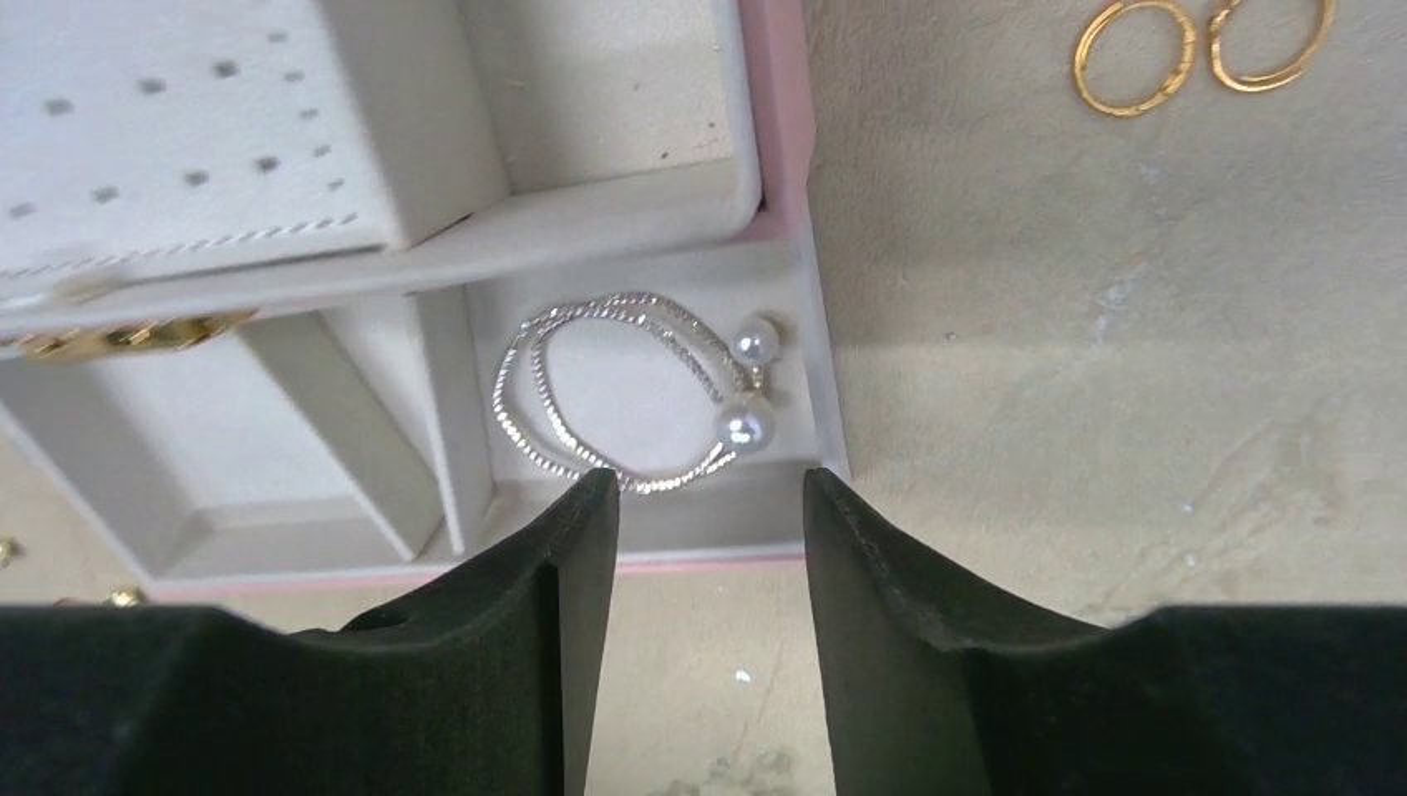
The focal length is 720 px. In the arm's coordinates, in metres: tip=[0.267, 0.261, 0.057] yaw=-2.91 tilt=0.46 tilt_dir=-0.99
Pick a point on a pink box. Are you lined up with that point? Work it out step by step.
Pink box: at (780, 100)
Going straight down, the gripper lands at: (739, 391)
Offset right in the picture ≈ 0.015 m
Offset up in the picture ≈ 0.076 m
Picture right, in the arm's axes = (cos(yaw), sin(yaw)) = (cos(-2.91), sin(-2.91)) = (-0.973, -0.230)
Picture up, in the arm's axes = (-sin(yaw), cos(yaw)) = (0.230, -0.973)
Move = offset right · picture right + offset up · picture up = 0.015 · (-0.973, -0.230) + 0.076 · (0.230, -0.973) = (0.003, -0.077) m
New position = tip + move = (0.267, 0.261) + (0.003, -0.077) = (0.270, 0.184) m
Length of the move = √(0.003² + (-0.077)²) = 0.077 m
Lined up (within 0.02 m)? 0.077 ≥ 0.02, so no
